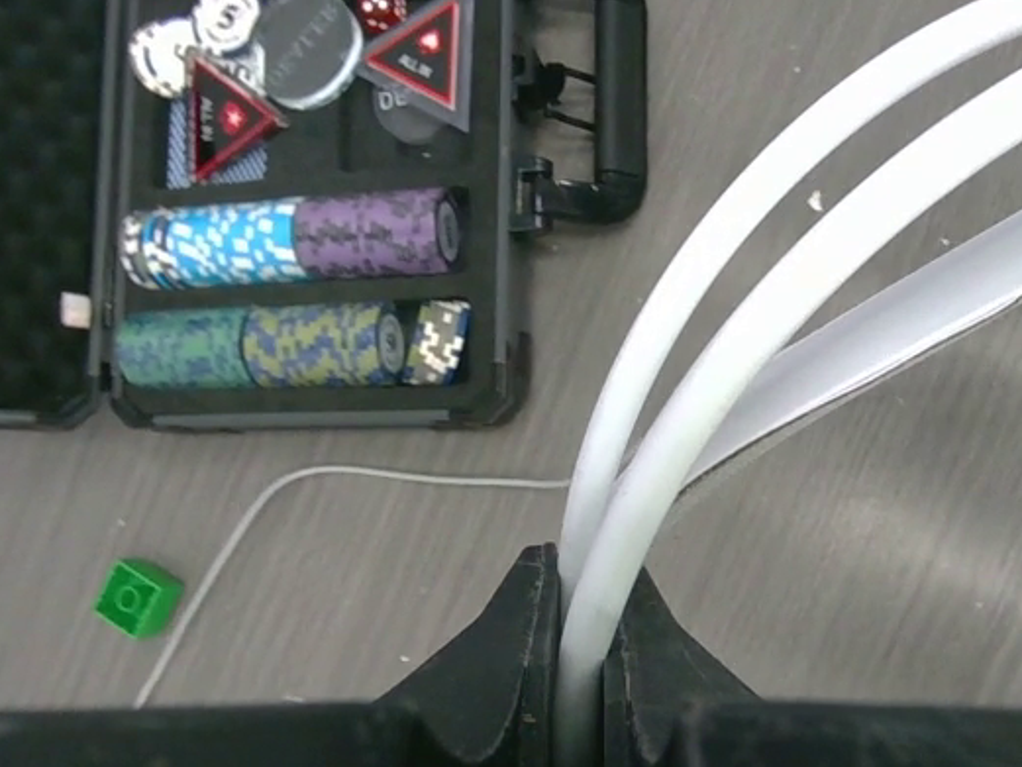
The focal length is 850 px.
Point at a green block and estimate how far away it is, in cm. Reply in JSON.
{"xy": [144, 589], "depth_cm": 45.0}
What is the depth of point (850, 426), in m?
0.400
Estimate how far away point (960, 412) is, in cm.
39.0
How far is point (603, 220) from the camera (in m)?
0.409
